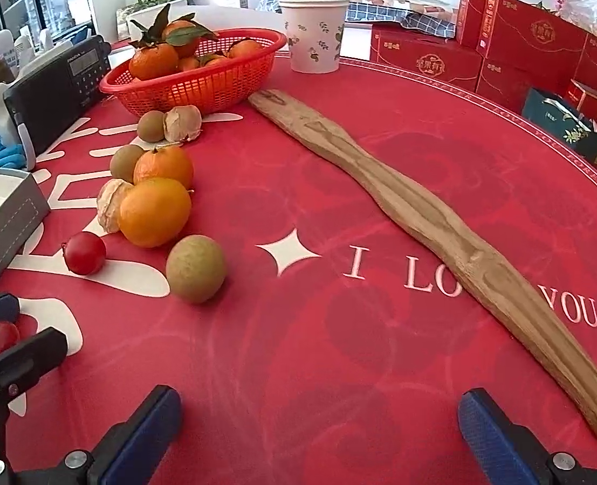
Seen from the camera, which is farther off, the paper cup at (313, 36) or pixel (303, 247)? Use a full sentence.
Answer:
Of the paper cup at (313, 36) and pixel (303, 247), the one with the larger depth is the paper cup at (313, 36).
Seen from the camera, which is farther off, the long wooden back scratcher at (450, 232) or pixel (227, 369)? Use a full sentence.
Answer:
Of the long wooden back scratcher at (450, 232) and pixel (227, 369), the one with the larger depth is the long wooden back scratcher at (450, 232).
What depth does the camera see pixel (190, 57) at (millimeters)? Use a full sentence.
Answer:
Measured from the camera, pixel (190, 57) is 264 mm away.
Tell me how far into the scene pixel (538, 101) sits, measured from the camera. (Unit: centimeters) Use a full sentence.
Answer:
The distance from the camera to pixel (538, 101) is 84.8 cm.
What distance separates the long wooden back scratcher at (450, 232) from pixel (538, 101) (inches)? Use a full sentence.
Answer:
Measured point to point, the long wooden back scratcher at (450, 232) and pixel (538, 101) are 44.5 in apart.
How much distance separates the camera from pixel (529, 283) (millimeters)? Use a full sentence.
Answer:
The depth of pixel (529, 283) is 136 mm.
